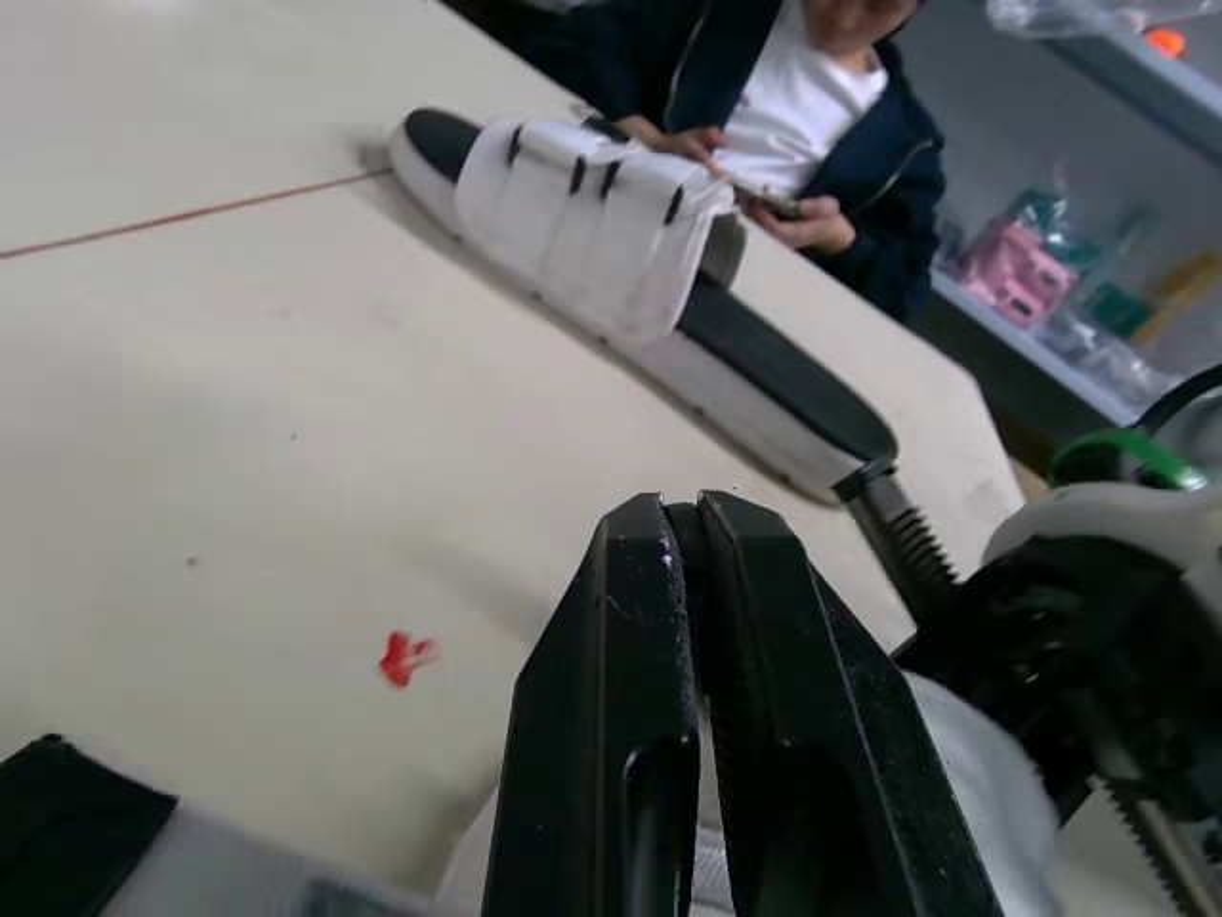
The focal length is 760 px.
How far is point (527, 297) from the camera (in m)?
0.322
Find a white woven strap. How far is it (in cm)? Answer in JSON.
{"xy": [600, 220], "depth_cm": 30.1}
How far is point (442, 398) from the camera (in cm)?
24.0
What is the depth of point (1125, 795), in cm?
14.3
